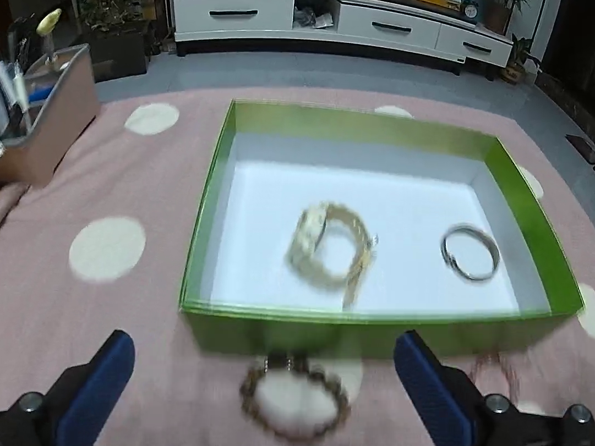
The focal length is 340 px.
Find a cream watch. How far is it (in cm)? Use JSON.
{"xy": [307, 265], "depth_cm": 24.3}
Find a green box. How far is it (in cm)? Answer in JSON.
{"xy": [228, 327], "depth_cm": 17.4}
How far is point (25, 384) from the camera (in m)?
0.189
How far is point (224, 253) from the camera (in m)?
0.269
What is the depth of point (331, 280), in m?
0.243
